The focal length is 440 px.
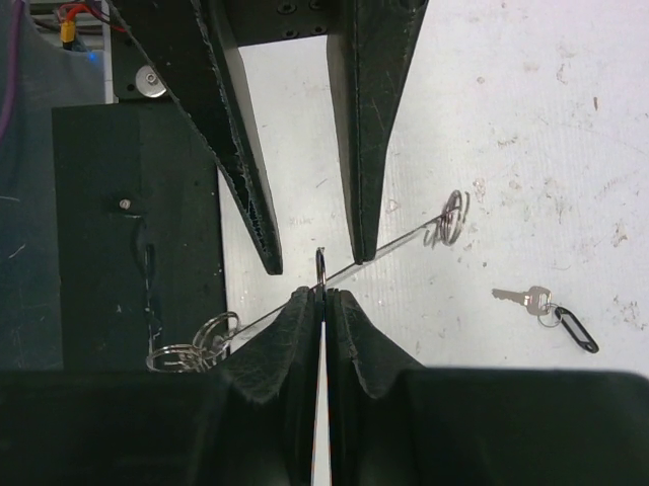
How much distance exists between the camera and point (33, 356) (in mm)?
356

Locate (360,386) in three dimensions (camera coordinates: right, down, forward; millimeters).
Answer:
(6, 22, 67)

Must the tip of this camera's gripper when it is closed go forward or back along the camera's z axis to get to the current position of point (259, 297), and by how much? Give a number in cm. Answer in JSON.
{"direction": "forward", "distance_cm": 22.0}

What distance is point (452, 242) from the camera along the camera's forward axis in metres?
0.38

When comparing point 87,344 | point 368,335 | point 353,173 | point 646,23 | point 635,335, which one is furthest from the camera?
point 646,23

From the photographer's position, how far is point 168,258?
366mm

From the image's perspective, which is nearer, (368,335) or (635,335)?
(368,335)

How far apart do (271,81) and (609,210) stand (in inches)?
12.75

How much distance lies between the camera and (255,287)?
370 millimetres

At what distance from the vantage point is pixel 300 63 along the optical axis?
0.39 metres

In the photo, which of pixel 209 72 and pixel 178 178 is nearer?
pixel 209 72

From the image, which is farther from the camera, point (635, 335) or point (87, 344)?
point (635, 335)

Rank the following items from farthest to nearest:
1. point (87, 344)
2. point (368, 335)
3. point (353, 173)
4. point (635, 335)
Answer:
point (635, 335), point (87, 344), point (353, 173), point (368, 335)

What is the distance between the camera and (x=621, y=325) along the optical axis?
1.251ft

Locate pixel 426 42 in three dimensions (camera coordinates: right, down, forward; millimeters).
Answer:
(92, -182, 394)

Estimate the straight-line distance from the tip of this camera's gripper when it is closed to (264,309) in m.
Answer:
0.23

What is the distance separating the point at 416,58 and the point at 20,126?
346 millimetres

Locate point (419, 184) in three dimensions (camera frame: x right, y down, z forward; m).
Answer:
(0.083, -0.051, 0.383)

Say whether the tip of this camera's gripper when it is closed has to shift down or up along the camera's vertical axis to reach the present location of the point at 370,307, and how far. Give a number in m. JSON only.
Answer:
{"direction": "down", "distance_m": 0.036}

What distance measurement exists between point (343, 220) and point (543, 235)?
0.583 ft

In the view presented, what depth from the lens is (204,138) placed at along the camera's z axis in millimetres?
108

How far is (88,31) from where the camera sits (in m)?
0.38

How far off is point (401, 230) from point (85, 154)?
0.896 ft

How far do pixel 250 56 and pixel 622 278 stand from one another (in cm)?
38.4

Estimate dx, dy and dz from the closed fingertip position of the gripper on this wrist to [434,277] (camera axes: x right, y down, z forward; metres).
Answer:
(0.095, 0.012, 0.228)

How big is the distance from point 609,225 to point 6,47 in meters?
0.55

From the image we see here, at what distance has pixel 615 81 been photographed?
400mm
